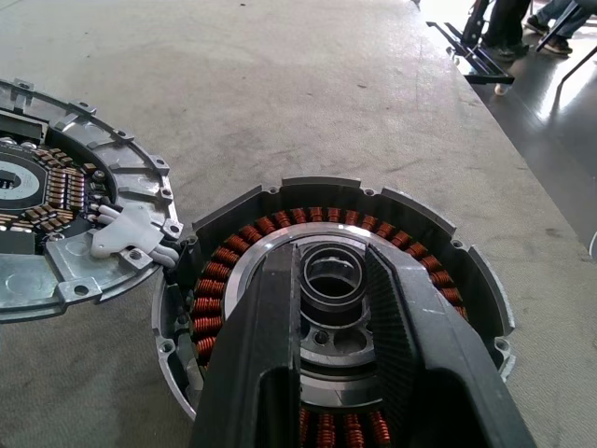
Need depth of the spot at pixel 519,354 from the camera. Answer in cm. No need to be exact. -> It's 12 cm away.
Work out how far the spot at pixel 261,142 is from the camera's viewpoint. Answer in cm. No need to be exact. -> Depth: 21 cm.
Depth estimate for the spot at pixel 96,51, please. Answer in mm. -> I'd say 276 mm.
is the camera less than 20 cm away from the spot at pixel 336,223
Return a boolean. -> True
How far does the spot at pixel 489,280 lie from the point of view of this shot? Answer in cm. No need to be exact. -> It's about 11 cm away.
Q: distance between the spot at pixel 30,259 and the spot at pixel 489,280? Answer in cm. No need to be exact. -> I get 12 cm.
